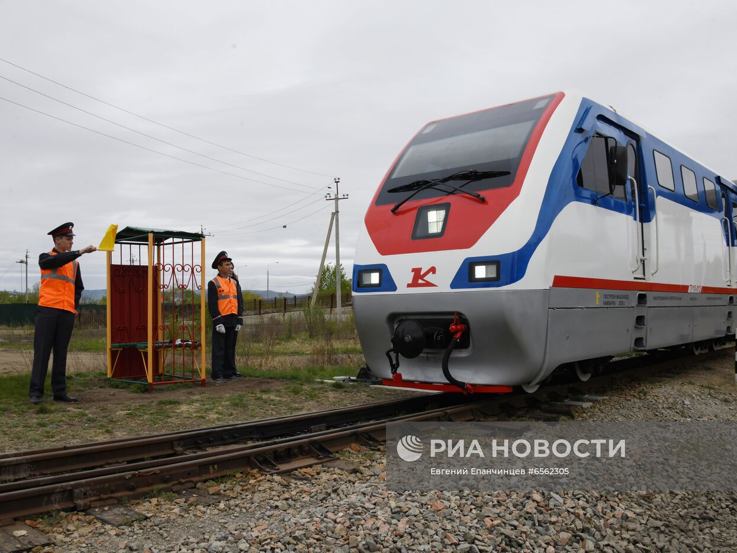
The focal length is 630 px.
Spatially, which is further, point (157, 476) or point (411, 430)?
point (411, 430)

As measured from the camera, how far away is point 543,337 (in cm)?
574

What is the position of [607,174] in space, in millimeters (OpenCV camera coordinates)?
(2592, -1103, 6802)

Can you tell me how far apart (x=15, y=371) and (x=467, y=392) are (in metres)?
8.45

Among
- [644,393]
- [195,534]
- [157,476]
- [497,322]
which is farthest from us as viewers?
[644,393]

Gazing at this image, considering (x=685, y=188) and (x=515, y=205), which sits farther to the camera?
(x=685, y=188)

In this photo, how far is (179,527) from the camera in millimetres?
3594

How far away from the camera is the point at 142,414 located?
7025mm

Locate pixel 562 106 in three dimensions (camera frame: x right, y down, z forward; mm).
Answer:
(1965, -1721, 6366)

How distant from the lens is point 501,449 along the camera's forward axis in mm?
5264

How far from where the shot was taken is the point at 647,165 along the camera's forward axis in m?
7.89

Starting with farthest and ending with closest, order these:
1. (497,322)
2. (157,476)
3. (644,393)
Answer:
(644,393) > (497,322) > (157,476)

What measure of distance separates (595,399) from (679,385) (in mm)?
2387

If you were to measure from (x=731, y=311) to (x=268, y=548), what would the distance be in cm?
1036

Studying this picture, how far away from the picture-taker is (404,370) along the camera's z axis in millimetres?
6438

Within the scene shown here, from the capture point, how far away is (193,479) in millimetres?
4288

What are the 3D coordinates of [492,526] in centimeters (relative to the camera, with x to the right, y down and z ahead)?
(72, 146, 366)

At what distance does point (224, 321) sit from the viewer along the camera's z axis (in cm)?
999

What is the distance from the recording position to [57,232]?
7835mm

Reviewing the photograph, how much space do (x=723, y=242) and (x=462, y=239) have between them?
6.94m

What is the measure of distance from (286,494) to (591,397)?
4487 mm

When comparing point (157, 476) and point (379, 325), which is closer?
point (157, 476)

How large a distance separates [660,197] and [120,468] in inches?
277
